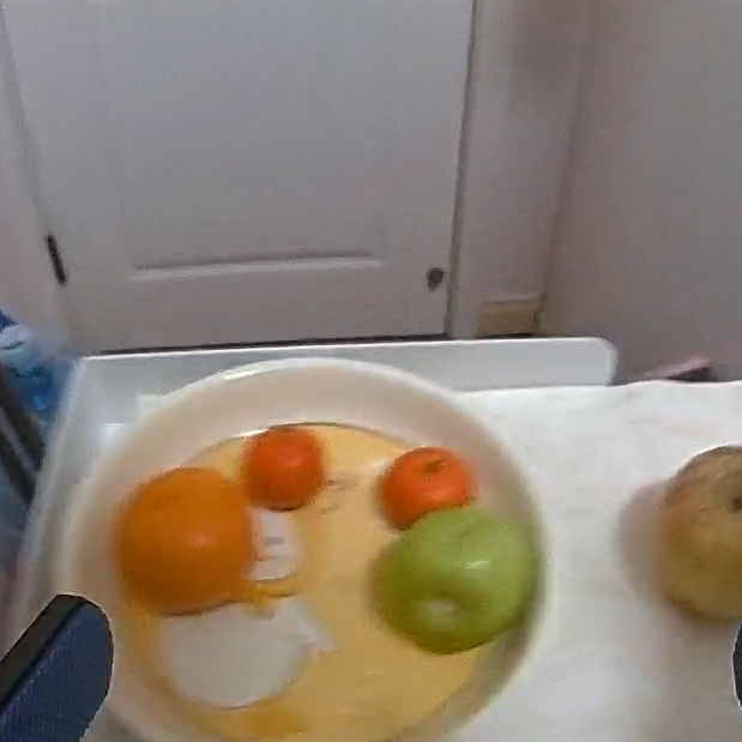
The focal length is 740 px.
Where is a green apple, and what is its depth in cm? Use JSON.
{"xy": [457, 578], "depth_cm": 24.9}
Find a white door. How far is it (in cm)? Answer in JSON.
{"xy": [241, 20], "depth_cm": 98.9}
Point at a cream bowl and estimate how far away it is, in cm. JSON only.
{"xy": [493, 440], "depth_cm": 32.0}
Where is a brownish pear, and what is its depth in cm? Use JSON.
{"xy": [735, 530], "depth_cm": 26.3}
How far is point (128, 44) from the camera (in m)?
0.981
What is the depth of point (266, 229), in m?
1.278
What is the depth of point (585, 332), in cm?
124.4
